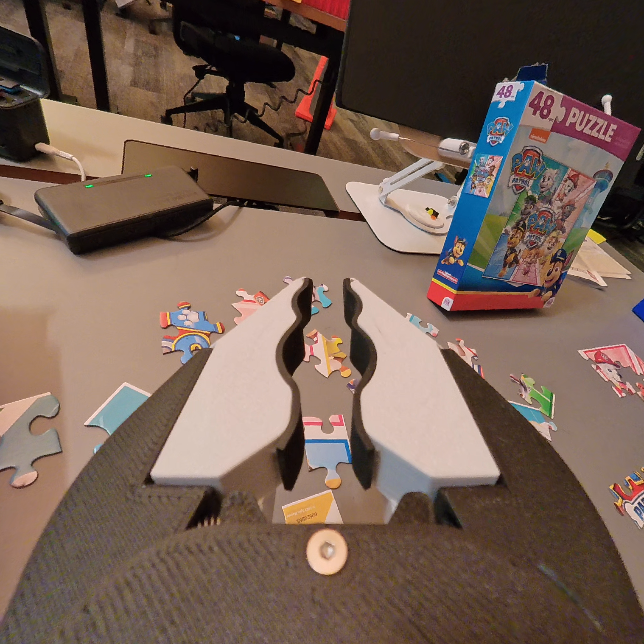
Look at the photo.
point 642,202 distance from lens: 211.5 centimetres
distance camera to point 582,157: 33.1 centimetres
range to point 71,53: 216.5 centimetres
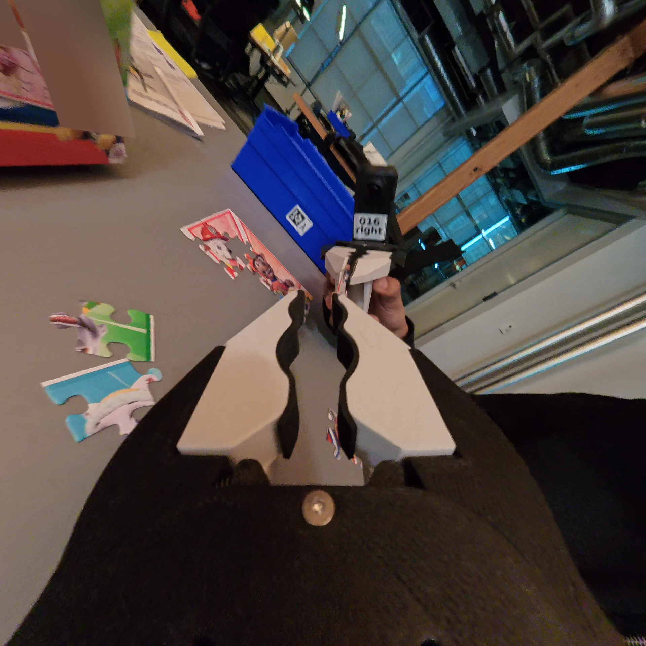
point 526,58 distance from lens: 318.6 centimetres
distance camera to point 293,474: 21.0 centimetres
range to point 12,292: 13.7 centimetres
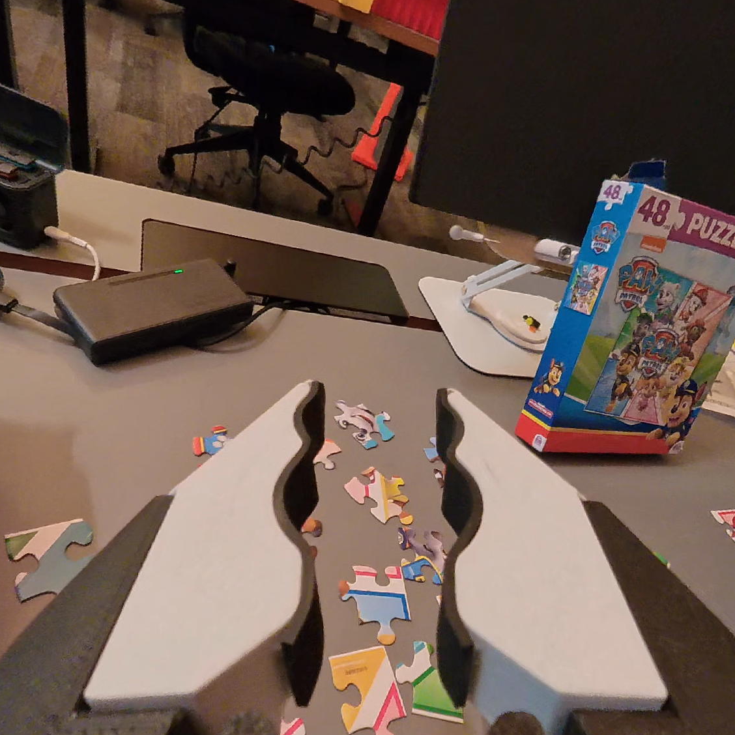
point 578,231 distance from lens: 44.9 centimetres
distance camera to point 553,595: 7.1 centimetres
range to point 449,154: 39.5 centimetres
